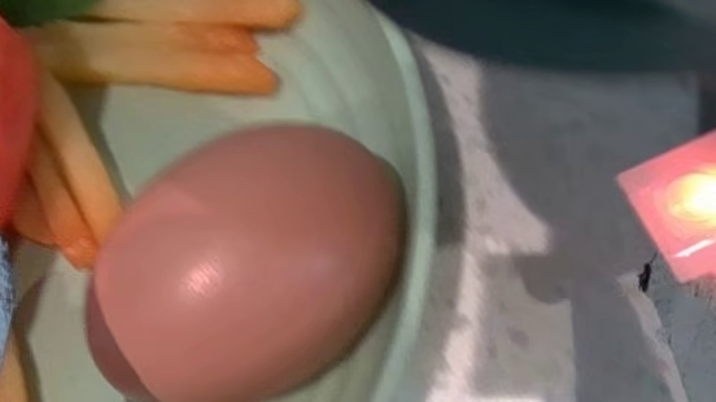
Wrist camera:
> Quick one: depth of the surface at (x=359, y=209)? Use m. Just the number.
0.147
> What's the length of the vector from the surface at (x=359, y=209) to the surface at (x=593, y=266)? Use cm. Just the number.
4.8
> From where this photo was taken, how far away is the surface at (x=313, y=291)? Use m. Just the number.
0.140
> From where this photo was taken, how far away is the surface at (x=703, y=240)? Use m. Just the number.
0.115
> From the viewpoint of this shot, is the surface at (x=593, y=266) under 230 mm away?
yes
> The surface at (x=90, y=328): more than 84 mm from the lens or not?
yes
